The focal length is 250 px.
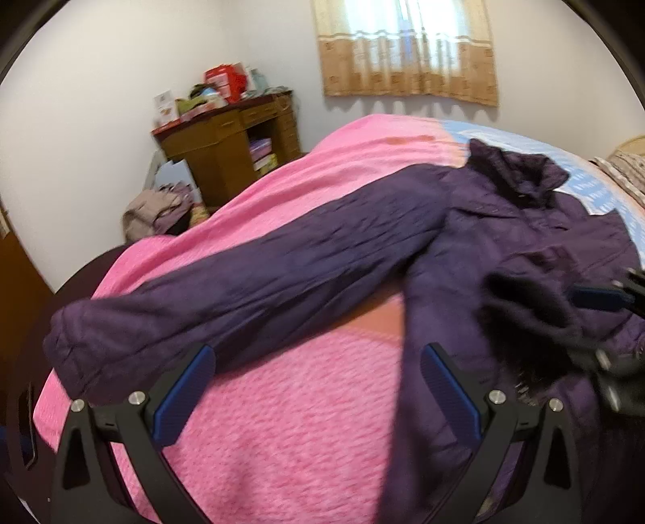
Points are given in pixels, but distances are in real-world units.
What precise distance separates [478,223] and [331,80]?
208.4 cm

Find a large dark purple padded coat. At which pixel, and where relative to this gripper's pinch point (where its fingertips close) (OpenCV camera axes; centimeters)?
(503, 241), offset (16.4, -6.4, 4.2)

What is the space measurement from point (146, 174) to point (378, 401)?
71.62 inches

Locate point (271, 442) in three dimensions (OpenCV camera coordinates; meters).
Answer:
(-0.025, 0.095, 0.119)

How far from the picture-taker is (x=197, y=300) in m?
0.139

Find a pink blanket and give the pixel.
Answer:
(291, 423)

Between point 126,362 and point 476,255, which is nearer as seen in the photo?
point 126,362

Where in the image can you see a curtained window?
[406, 47]

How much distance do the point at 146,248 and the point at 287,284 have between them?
9.48 inches

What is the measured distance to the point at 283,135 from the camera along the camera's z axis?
182.3cm

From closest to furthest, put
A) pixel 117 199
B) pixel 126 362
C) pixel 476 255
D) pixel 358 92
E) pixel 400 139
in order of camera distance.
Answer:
pixel 126 362 < pixel 476 255 < pixel 400 139 < pixel 117 199 < pixel 358 92

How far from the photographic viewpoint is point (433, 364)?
0.090m

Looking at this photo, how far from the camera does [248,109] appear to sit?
1400 millimetres

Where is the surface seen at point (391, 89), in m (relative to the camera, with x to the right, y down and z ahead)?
(0.591, -1.453, 1.500)

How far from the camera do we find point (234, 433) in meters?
0.122

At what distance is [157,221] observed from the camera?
1.147 m

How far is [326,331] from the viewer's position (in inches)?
6.47

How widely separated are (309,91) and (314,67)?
24.3cm

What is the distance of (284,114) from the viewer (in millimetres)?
1748

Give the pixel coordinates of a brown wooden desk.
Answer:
(229, 141)

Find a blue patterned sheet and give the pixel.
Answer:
(596, 188)

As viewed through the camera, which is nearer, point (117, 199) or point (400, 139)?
point (400, 139)
